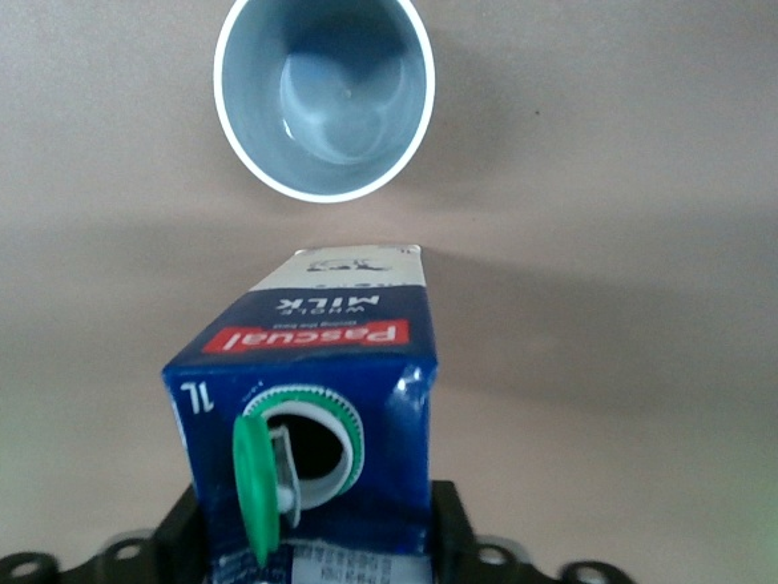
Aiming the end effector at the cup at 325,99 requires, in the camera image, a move up.
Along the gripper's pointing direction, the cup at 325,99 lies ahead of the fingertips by 13 cm.
